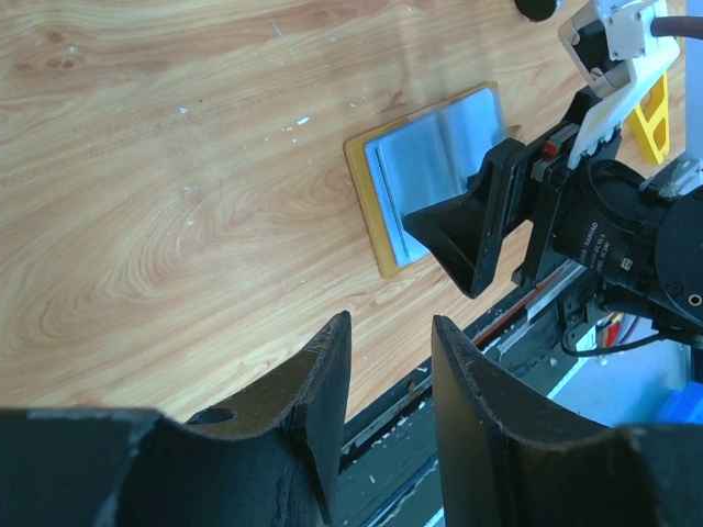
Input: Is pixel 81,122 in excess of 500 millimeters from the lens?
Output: Nope
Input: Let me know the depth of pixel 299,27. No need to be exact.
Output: 282 millimeters
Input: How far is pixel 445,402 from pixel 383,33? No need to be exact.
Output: 283 millimeters
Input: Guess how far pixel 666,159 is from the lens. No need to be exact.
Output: 607 millimeters
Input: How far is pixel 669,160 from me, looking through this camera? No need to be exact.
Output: 611 millimeters
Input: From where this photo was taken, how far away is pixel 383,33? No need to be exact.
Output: 316 millimeters
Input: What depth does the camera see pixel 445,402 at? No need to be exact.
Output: 101 millimeters
